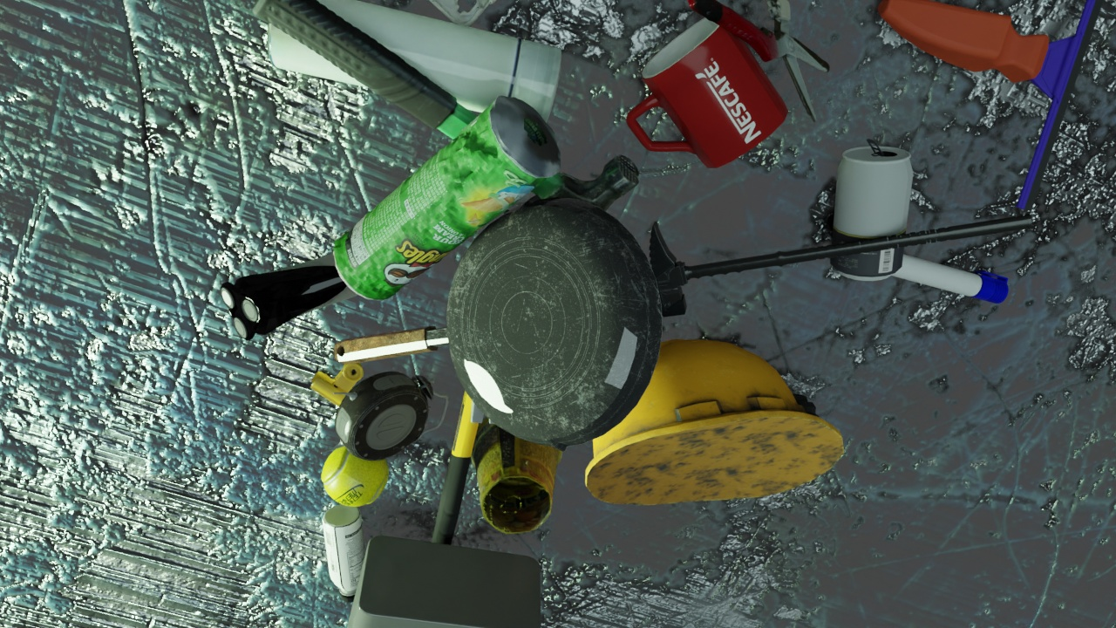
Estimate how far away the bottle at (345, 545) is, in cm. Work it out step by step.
Edges: (340, 505), (348, 597)
True size: about 10.2 cm
Size in pixels = sqrt((348 - 340)^2 + (597 - 505)^2) = 92 px
Focal length: about 800 px
Distance from the camera = focal length * true size / size in pixels = 800 * 10.2 / 92 = 88.7 cm
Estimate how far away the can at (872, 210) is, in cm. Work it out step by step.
Edges: (874, 142), (859, 280)
True size: about 12.8 cm
Size in pixels = sqrt((874 - 859)^2 + (280 - 142)^2) = 139 px
Distance from the camera = focal length * true size / size in pixels = 800 * 12.8 / 139 = 73.7 cm
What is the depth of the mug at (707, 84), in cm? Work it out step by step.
Edges: (644, 145), (758, 60)
True size: about 12.2 cm
Size in pixels = sqrt((758 - 644)^2 + (145 - 60)^2) = 142 px
Distance from the camera = focal length * true size / size in pixels = 800 * 12.2 / 142 = 68.7 cm
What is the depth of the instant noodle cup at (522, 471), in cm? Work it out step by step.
Edges: (505, 431), (505, 533)
True size: about 10.4 cm
Size in pixels = 533 - 431 = 102 px
Distance from the camera = focal length * true size / size in pixels = 800 * 10.4 / 102 = 81.6 cm
